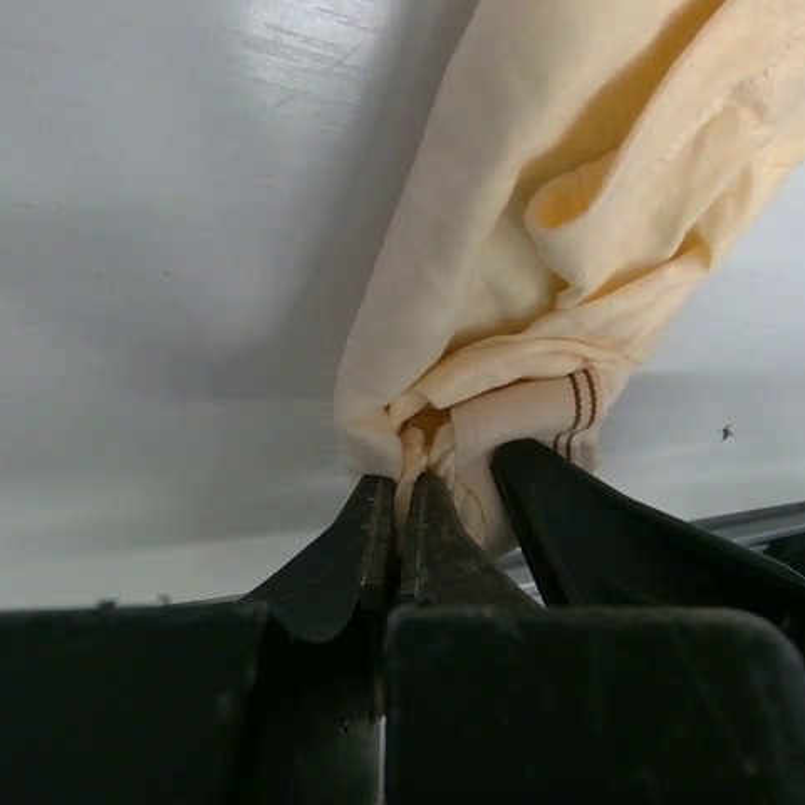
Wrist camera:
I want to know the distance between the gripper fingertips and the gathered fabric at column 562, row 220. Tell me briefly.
The gathered fabric at column 562, row 220 is 7 centimeters away.
